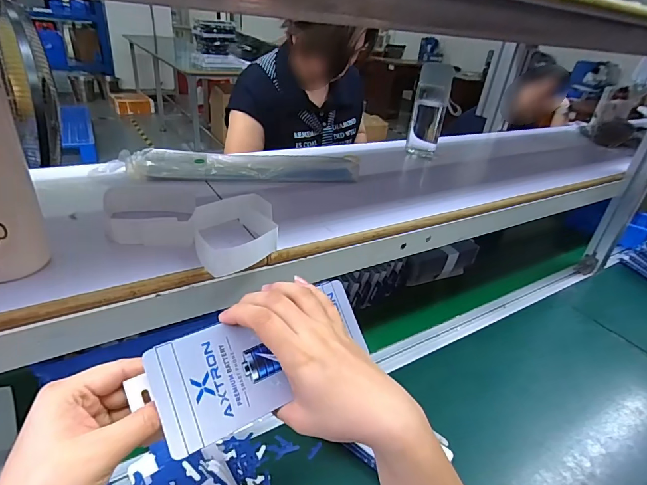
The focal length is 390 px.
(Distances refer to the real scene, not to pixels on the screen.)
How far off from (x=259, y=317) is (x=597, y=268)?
2.862 ft

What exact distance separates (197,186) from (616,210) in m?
0.855

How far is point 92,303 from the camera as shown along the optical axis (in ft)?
1.062

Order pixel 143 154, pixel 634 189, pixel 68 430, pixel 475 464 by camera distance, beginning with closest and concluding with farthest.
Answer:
pixel 68 430 → pixel 475 464 → pixel 143 154 → pixel 634 189

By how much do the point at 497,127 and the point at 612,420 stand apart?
2.385ft

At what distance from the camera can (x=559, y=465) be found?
0.484 metres

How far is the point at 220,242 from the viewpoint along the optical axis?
41.6 cm

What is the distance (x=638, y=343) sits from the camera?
2.230 ft

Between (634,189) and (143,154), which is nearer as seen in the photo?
(143,154)

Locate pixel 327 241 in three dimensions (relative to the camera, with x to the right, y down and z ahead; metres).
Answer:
(0.005, -0.001, 0.433)

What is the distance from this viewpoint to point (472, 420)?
52.4 cm

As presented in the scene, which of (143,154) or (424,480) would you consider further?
(143,154)

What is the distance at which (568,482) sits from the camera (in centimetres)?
46.6

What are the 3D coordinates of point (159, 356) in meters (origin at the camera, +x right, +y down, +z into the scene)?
(-0.115, 0.080, 0.272)

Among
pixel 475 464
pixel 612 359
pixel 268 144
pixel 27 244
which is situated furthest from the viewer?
pixel 268 144

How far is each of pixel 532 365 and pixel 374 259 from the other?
334 mm

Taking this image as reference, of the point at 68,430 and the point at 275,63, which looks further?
the point at 275,63

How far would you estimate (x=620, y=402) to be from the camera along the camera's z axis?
1.865 ft

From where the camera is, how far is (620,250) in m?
1.007

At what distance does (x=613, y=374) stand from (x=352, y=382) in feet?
1.803

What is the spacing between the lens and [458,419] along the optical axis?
0.524m

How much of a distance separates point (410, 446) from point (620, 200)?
32.37 inches

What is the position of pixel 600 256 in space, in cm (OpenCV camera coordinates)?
(61.1, 3.0, 85.8)
